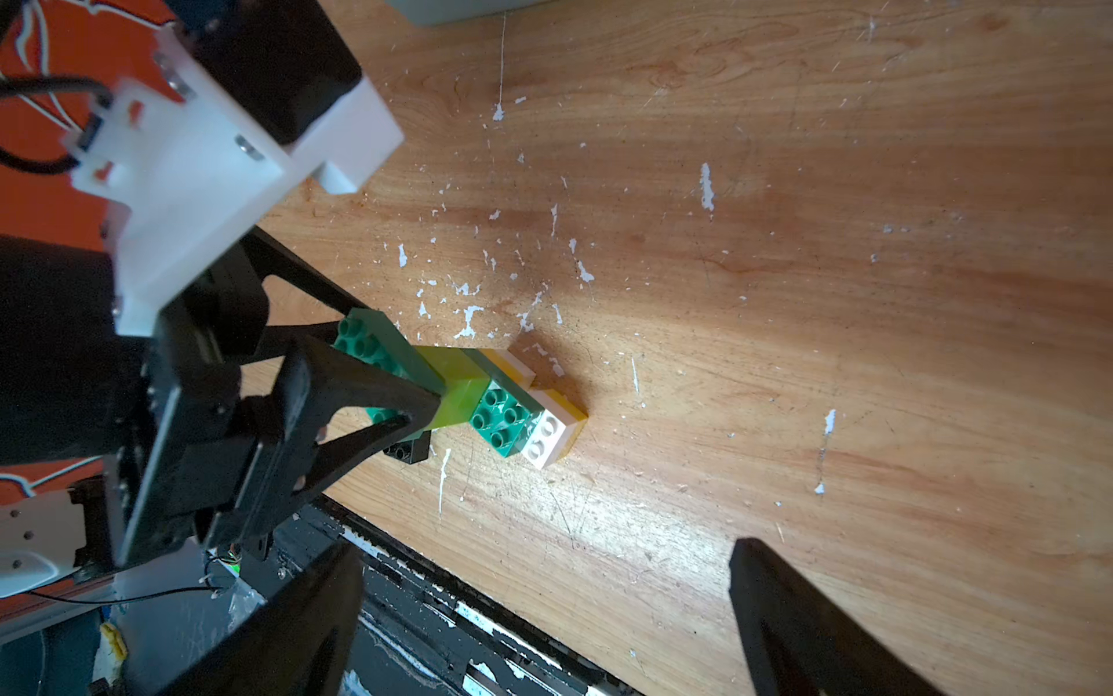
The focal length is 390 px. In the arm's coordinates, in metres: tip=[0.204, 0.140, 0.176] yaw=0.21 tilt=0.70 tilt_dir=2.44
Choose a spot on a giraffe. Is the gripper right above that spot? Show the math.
Giraffe: pixel (464, 384)
Spot straight below the gripper: (668, 447)
Offset right in the picture: about -0.096 m
Offset up in the picture: about 0.036 m
Picture right, in the arm's axes = (cos(yaw), sin(yaw)) = (cos(0.21), sin(0.21)) = (0.978, 0.208)
Picture up, in the arm's axes = (-sin(yaw), cos(yaw)) = (-0.208, 0.978)
Move = offset right * picture right + offset up * picture up = -0.096 * (0.978, 0.208) + 0.036 * (-0.208, 0.978) = (-0.101, 0.015) m
Target = tip + move = (0.204, 0.140) + (-0.101, 0.015) = (0.103, 0.155) m
Length of the move = sqrt((-0.101)^2 + 0.015^2) = 0.102 m
Lined up (within 0.02 m)? 0.102 >= 0.02, so no
